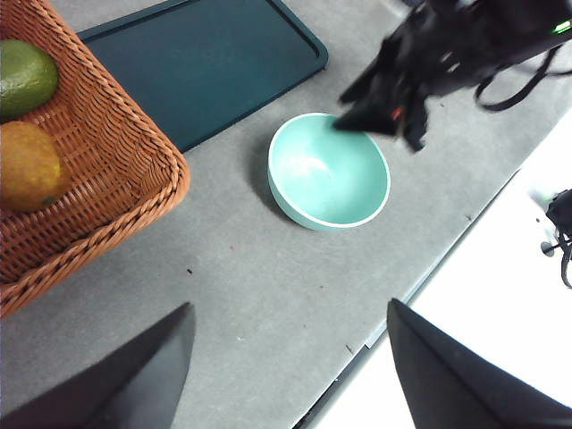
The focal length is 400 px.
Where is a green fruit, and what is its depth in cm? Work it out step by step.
Location: (24, 76)
Opposite edges: (29, 43), (29, 111)
Size in pixels = 111 − 43 = 68 px
Actual size ≈ 5.4 cm
Depth = focal length × actual size / size in pixels = 400 × 5.4 / 68 = 31.8 cm
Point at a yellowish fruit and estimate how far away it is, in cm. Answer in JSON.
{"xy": [26, 165], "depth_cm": 29.4}
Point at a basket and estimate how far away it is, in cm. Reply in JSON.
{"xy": [107, 169], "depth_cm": 36.0}
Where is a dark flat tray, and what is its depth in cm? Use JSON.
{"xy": [206, 63], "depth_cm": 44.5}
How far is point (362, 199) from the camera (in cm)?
40.8
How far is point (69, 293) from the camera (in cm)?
32.0
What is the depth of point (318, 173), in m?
0.437
